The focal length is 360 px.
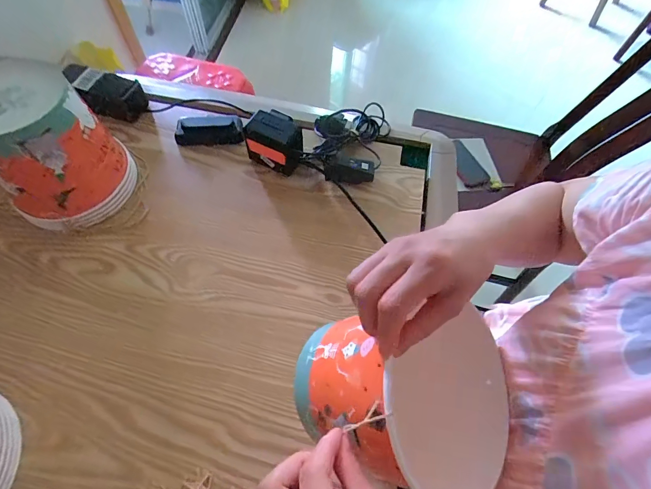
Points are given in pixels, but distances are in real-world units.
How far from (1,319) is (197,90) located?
49.2cm

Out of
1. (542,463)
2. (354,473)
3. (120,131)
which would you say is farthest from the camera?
(120,131)

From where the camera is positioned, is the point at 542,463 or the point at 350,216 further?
the point at 350,216

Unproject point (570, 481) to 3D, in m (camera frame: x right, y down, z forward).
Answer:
(0.169, 0.163, 0.249)

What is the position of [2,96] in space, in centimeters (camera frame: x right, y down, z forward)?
(-37.7, -17.2, 42.1)

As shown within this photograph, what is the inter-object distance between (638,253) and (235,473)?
1.325 ft

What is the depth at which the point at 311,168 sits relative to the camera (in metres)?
0.544

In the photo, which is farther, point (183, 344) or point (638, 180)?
point (183, 344)

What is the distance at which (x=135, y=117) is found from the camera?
61.9 cm

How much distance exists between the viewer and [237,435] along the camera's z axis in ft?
1.280

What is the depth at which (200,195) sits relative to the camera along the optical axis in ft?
1.788

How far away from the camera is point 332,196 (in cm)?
55.0

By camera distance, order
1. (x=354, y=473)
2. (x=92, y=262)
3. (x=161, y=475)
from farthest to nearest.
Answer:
(x=92, y=262), (x=161, y=475), (x=354, y=473)

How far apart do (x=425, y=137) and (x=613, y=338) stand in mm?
452

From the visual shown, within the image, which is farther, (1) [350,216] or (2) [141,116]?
(2) [141,116]

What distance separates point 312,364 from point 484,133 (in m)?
1.013

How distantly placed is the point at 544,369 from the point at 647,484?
89 millimetres

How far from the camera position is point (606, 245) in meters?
0.271

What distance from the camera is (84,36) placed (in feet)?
4.080

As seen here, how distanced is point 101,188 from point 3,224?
158 mm

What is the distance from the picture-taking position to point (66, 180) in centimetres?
44.9

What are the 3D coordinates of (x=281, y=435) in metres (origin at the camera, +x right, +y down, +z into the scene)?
(-0.048, 0.208, 0.392)

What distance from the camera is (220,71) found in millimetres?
968
